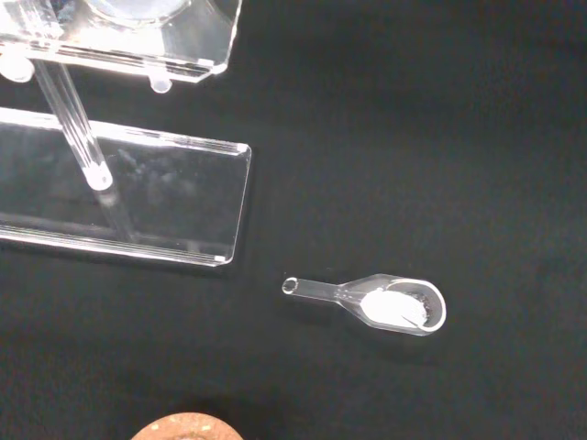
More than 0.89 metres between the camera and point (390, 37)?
No
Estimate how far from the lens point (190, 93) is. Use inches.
Point (190, 93) sits about 17.2 inches away.
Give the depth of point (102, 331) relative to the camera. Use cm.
About 35.2 centimetres.
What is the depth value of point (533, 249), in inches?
Roughly 16.0 inches from the viewpoint.
